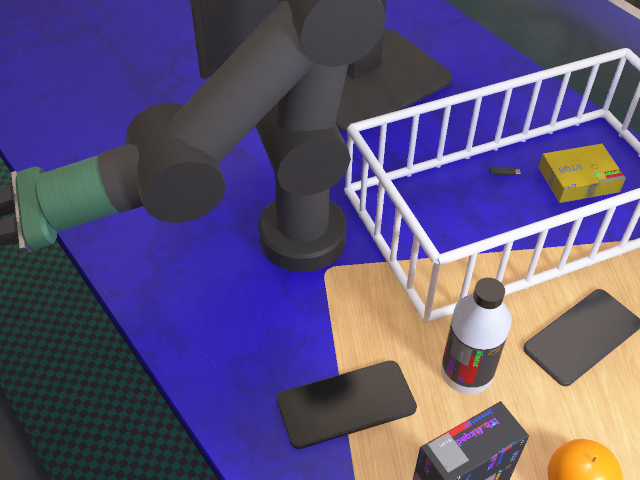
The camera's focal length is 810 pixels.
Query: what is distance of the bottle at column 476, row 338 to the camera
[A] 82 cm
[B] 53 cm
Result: [A] 82 cm
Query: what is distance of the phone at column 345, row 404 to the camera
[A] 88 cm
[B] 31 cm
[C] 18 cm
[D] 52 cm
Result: [A] 88 cm
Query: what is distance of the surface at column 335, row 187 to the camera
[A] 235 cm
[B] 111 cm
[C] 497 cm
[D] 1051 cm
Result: [B] 111 cm
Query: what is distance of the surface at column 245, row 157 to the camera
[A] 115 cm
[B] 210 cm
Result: [A] 115 cm
